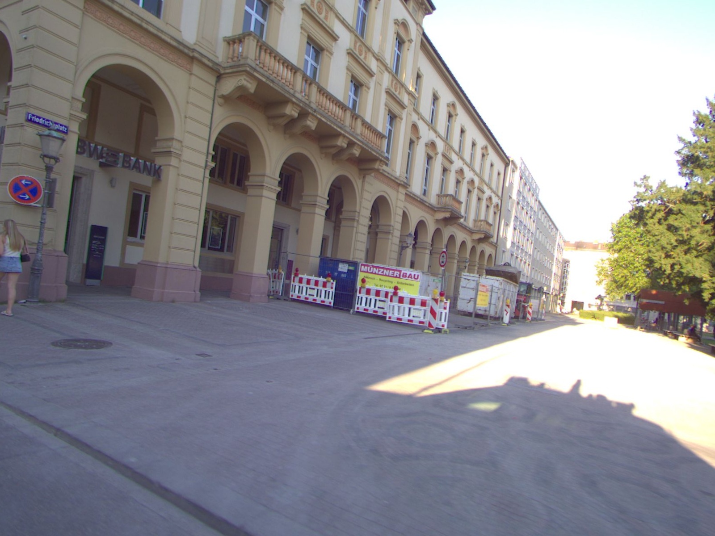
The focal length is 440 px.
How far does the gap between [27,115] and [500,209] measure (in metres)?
45.2

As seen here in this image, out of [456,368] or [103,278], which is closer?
[456,368]

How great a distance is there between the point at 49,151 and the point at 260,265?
7.71 meters

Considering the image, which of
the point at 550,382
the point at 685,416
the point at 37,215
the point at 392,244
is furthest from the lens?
the point at 392,244

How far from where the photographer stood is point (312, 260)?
62.0 ft

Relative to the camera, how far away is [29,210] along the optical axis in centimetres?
978

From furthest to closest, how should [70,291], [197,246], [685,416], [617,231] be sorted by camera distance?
[617,231] → [197,246] → [70,291] → [685,416]

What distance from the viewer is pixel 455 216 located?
33.6m

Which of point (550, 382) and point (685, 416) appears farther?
point (550, 382)

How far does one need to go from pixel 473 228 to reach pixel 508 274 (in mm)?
9167

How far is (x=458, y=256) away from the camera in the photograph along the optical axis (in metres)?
37.4

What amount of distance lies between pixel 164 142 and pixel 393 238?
1449cm

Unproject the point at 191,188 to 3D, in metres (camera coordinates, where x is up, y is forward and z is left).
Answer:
(2.28, 13.31, 4.96)

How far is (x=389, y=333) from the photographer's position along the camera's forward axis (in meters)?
12.0

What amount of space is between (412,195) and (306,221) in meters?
11.2

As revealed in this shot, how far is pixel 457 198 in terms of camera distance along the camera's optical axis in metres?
32.6

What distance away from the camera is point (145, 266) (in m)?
12.9

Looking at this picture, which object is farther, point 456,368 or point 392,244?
point 392,244

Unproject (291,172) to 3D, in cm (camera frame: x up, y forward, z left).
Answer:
(484, 2350, 351)

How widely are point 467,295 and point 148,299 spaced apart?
19851mm

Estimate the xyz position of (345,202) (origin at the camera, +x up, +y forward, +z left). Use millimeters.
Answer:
(3123, 21937, 582)

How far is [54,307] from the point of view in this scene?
364 inches

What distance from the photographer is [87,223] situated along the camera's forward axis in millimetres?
14822
